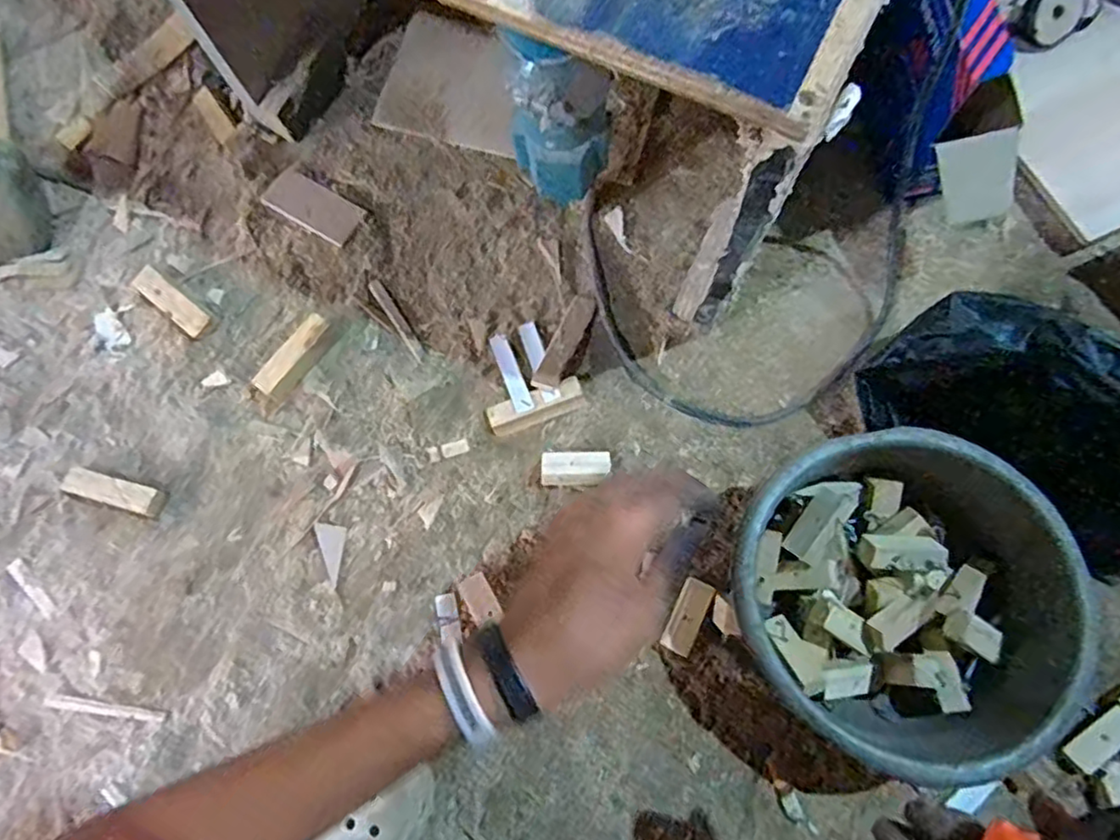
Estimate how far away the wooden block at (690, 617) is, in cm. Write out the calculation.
Endpoints: (704, 582), (672, 652)
Real span ≈ 5.6 cm
Span in pixels = √((704 - 672)² + (652 - 582)²) = 77 px
Focal length ≈ 670 px
Distance = focal length · real span / span in pixels = 670 · 5.6 / 77 = 48.7 cm
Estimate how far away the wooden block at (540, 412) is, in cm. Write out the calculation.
Endpoints: (487, 425), (582, 391)
Real span ≈ 7.9 cm
Span in pixels = √((582 - 487)² + (425 - 391)²) = 101 px
Distance = focal length · real span / span in pixels = 670 · 7.9 / 101 = 52.4 cm
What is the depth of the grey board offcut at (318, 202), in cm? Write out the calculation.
Endpoints: (272, 181), (355, 231)
Real span ≈ 8.5 cm
Span in pixels = √((355 - 272)² + (231 - 181)²) = 97 px
Distance = focal length · real span / span in pixels = 670 · 8.5 / 97 = 58.7 cm
